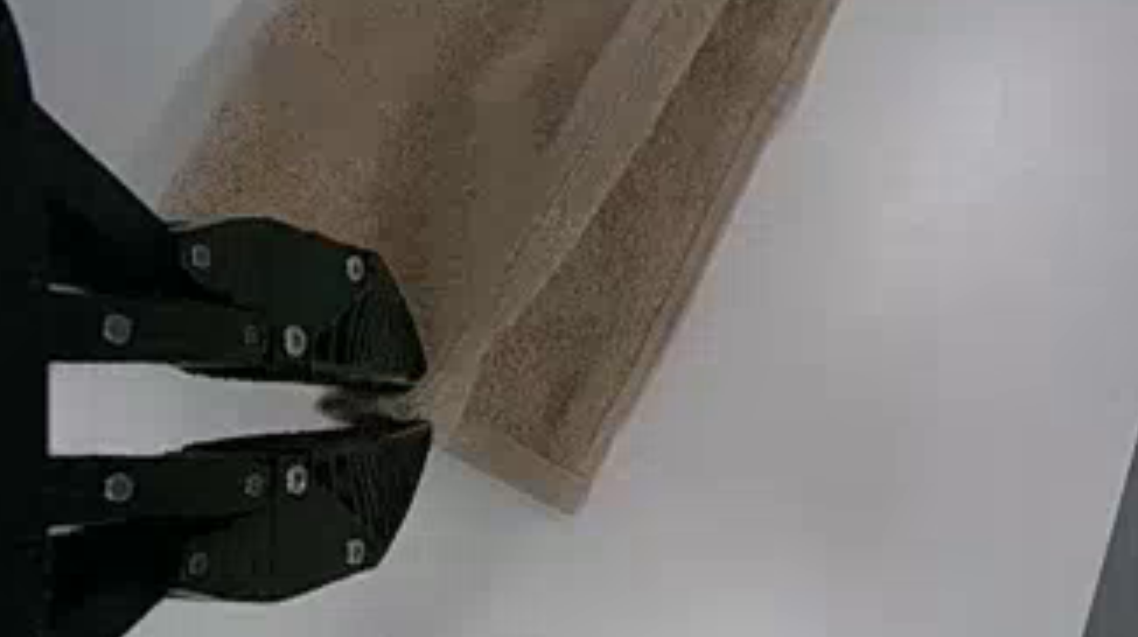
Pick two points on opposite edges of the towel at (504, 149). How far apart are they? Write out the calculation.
Physical size ~ 16.5 cm
Endpoints: (269, 28), (707, 255)
Size in the image = sqrt((707 - 269)**2 + (255 - 28)**2) = 493 px
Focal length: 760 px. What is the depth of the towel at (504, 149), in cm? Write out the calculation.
Distance = focal length * physical size / size in the image = 760 * 16.5 / 493 = 25.4 cm
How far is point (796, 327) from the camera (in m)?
0.321
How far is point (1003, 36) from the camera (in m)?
0.372
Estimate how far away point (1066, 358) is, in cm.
38.3
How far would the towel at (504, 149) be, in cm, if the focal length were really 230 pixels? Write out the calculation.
Distance = focal length * physical size / size in the image = 230 * 16.5 / 493 = 7.7 cm
